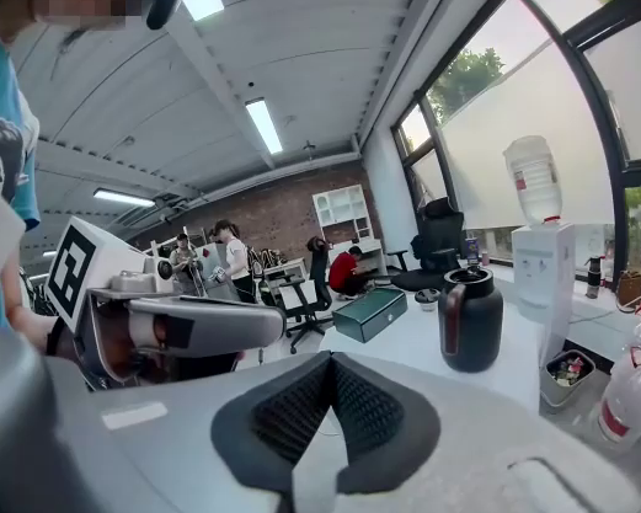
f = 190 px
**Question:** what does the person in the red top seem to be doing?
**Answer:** crouching down near the floor

**Question:** How far from the camera would you say the spot at (367,212) is? Use feet. Tell me briefly.
**Answer:** 12 feet or so.

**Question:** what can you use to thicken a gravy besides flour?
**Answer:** cornstarch mixed with cold water

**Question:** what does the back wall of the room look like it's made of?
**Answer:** it looks like it's made of brick.

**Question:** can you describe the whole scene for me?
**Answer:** it's a wide-angle view of a workshop or office with a gripper in the foreground and a white table holding a dark green box and a black jug. a few people are in the background near office chairs and shelves. there's a water dispenser by the big windows on the right.

